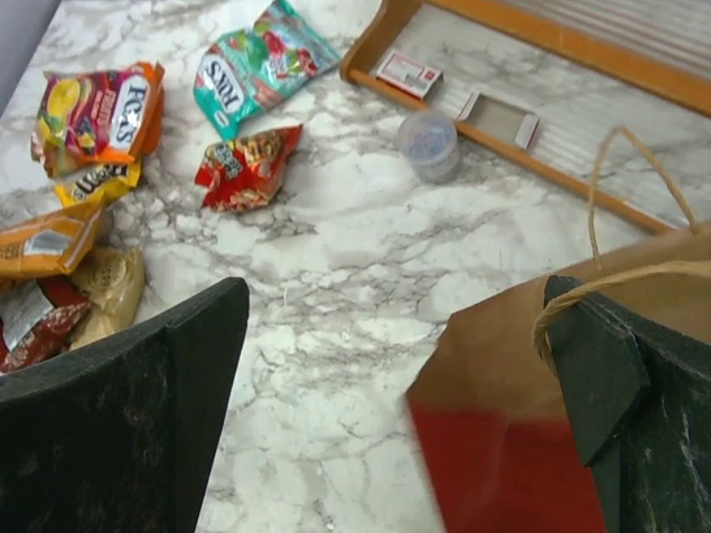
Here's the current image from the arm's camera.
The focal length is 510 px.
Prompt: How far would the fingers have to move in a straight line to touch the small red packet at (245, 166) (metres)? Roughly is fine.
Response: About 0.42 metres.

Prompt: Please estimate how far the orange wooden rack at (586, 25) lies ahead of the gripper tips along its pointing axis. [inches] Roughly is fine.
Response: About 11 inches.

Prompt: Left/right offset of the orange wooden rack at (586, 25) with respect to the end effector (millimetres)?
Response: 139 millimetres to the right.

